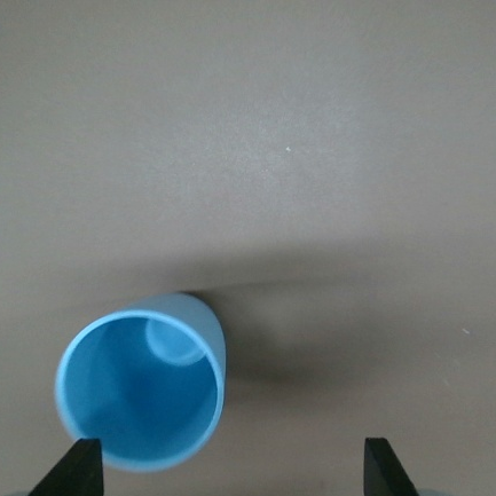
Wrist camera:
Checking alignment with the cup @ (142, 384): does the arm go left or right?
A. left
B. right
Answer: A.
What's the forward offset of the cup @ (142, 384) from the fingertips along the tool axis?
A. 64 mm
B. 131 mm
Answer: B.
